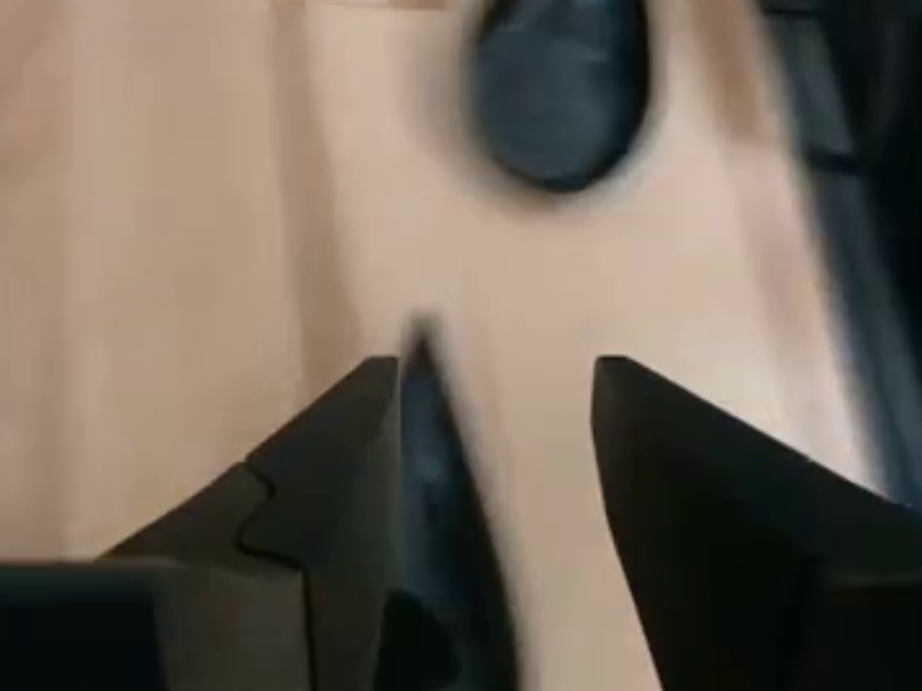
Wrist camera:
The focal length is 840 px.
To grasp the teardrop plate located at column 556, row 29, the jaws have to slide right.
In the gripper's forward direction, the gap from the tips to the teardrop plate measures 11.2 centimetres.
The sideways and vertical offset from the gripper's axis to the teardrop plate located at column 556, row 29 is 2.1 centimetres right and 3.8 centimetres up.
